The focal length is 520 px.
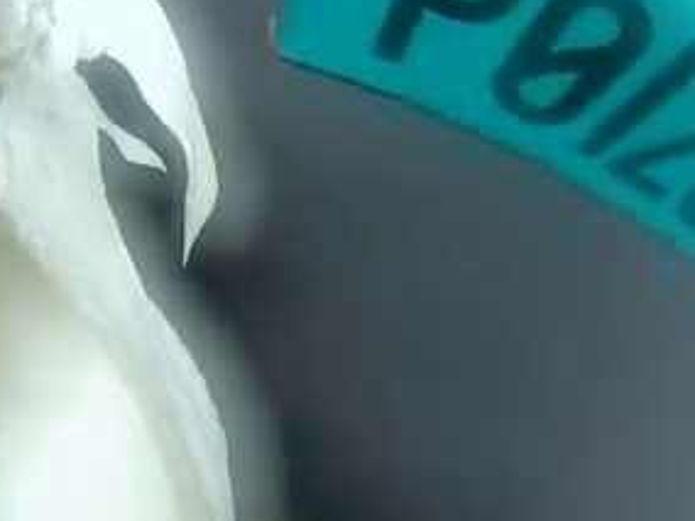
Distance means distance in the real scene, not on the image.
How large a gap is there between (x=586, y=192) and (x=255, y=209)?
198 millimetres

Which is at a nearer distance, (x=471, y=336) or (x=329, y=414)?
(x=329, y=414)

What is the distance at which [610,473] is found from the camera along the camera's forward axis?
0.789 feet

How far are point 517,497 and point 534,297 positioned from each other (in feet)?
0.327

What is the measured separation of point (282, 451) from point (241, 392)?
0.100 feet

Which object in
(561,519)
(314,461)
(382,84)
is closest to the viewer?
(314,461)

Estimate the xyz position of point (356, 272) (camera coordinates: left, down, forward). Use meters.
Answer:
(-0.004, 0.005, 0.236)

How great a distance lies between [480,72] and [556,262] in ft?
0.349

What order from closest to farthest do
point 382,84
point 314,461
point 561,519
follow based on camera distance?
point 314,461 < point 561,519 < point 382,84

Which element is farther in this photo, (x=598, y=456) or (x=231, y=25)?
(x=231, y=25)

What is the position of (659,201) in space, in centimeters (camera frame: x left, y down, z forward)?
(-19.0, -4.2, 26.9)

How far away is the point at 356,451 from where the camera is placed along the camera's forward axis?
0.692ft

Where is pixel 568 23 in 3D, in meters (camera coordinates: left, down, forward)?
(-0.100, -0.104, 0.193)

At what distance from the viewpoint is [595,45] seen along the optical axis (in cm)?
19.7

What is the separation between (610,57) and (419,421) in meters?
0.187

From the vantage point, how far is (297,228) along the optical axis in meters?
0.236

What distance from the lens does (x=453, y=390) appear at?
9.07 inches

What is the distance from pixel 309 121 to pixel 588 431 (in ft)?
0.705

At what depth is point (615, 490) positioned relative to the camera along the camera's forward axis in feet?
0.782

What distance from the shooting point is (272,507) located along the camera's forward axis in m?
0.195

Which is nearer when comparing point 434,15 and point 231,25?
point 434,15

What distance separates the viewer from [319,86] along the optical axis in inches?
10.47

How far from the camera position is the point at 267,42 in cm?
26.9
